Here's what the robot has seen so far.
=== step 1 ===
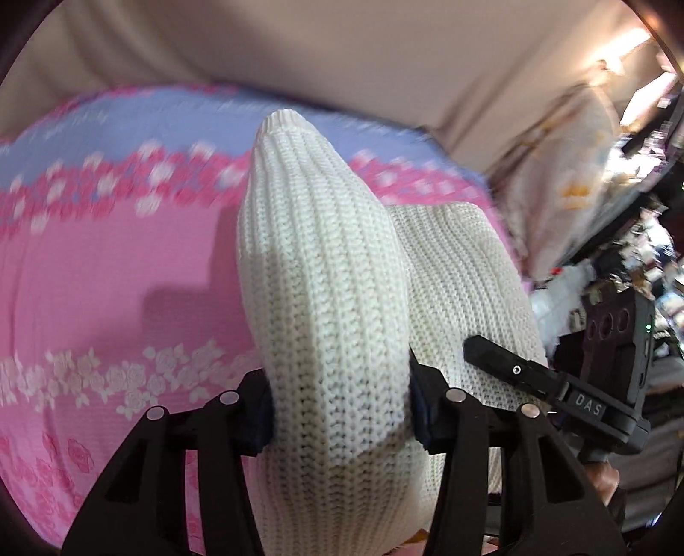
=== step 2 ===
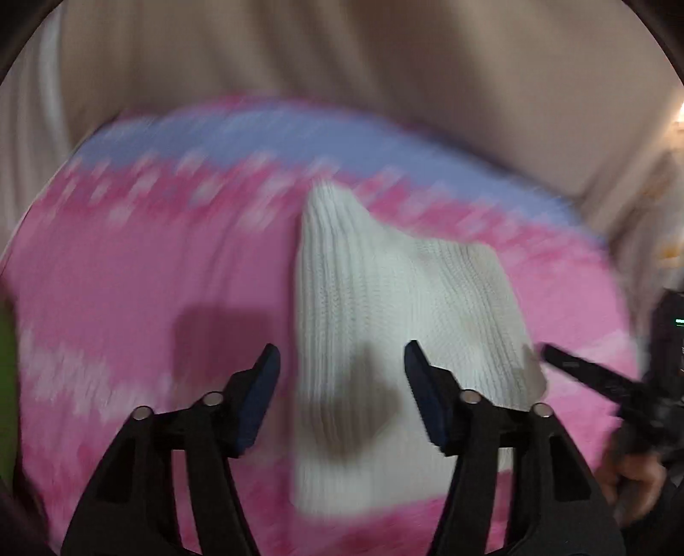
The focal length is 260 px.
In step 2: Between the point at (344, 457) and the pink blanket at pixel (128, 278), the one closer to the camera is the point at (344, 457).
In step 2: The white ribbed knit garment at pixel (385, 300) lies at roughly 17.6 centimeters from the camera.
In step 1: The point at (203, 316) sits 25.2 centimeters from the camera.
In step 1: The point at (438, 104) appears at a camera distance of 50.5 centimeters.
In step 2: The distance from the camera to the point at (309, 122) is 40.6 centimeters.
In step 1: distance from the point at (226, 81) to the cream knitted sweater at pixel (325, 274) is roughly 56.3 centimeters
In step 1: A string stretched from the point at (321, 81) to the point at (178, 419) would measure 55.2 centimeters.
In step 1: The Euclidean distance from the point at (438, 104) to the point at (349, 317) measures 64.6 centimeters.
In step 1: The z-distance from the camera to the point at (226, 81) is 39.9 centimeters.
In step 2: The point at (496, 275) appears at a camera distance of 22.2 centimeters.
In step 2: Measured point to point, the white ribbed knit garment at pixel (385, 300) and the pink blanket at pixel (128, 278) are 23.5 centimeters apart.
